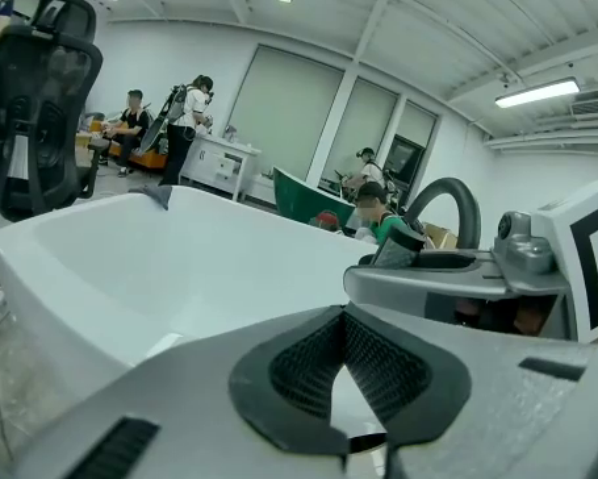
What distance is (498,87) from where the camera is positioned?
1332mm

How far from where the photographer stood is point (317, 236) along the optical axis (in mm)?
858

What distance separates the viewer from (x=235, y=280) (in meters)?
0.797

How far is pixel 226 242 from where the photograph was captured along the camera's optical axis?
2.577 feet

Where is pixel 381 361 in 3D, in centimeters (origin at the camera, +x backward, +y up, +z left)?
(-8.1, -5.8, -3.5)

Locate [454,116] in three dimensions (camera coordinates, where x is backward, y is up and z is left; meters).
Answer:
(-2.415, 2.149, -2.701)

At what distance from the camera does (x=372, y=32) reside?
1.662m

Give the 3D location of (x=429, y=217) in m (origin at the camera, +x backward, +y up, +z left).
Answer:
(-3.084, 0.342, -2.333)

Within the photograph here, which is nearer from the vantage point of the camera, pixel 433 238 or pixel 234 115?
pixel 433 238

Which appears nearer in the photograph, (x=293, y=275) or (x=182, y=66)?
(x=293, y=275)

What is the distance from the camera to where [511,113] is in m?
1.589

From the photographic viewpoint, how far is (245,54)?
8.084 feet

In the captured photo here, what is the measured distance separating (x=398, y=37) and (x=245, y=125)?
2.654 meters

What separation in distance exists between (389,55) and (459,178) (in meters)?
2.479

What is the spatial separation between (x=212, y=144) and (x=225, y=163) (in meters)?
0.433

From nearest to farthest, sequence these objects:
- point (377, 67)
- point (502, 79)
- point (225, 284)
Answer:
1. point (225, 284)
2. point (502, 79)
3. point (377, 67)

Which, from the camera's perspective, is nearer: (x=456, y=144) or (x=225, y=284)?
(x=225, y=284)

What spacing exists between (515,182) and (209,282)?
4.374 m

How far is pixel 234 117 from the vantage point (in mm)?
2903

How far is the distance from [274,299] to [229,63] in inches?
145.58

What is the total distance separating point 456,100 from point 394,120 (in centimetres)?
108.5

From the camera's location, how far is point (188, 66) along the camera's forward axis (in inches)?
99.68

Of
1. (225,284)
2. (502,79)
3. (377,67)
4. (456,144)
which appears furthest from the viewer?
(456,144)
